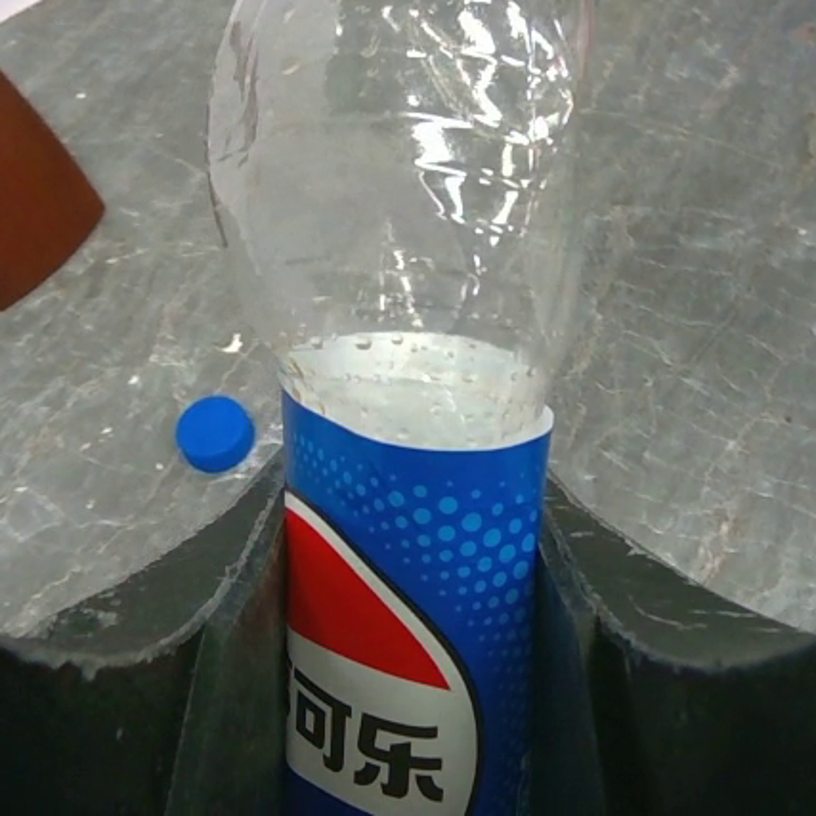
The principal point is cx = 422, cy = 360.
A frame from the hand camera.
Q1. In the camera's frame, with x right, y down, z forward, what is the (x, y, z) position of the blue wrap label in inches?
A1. (0.0, 0.6, 3.3)

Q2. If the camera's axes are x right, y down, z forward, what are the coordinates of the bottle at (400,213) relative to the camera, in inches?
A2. (-0.1, -0.6, 3.3)

